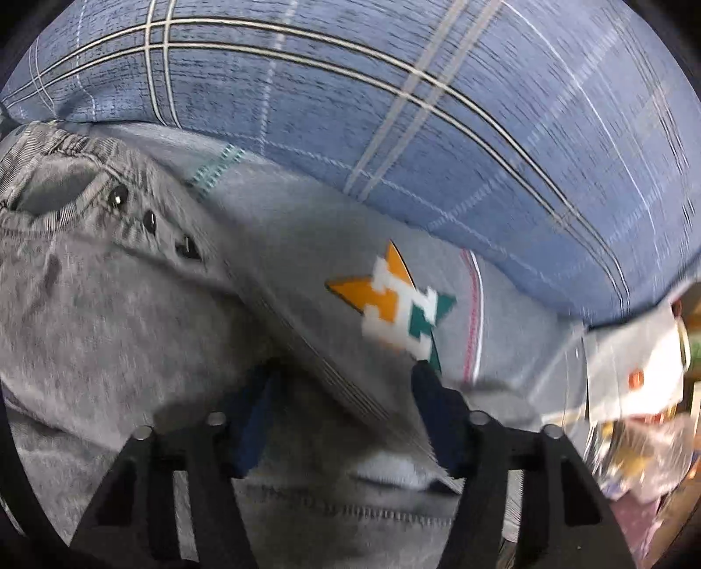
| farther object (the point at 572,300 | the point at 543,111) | The point at 572,300 |
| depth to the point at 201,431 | 63 mm |
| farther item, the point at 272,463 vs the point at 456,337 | The point at 456,337 |
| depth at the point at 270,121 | 142 mm |
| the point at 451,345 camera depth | 176 mm |
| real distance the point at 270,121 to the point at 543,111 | 176 mm |
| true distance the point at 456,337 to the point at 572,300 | 240 mm |
